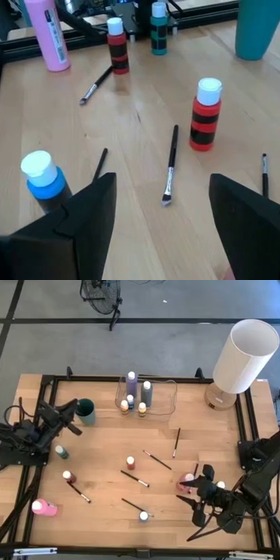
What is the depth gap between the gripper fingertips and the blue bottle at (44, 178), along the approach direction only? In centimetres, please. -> around 10.7 centimetres
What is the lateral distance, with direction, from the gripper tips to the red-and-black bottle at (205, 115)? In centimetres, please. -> 6.6 centimetres right
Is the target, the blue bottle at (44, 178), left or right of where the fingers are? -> left
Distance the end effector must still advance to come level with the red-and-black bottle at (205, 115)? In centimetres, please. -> around 20.9 centimetres
